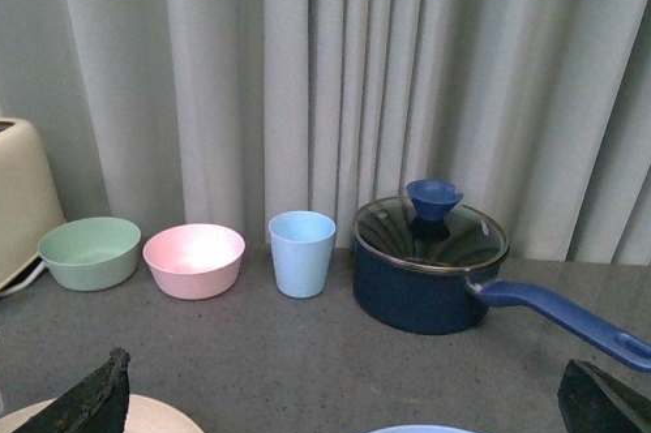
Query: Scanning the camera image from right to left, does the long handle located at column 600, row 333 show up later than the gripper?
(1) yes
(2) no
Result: (2)
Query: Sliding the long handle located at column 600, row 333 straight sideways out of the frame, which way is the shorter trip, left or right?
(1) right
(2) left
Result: (1)
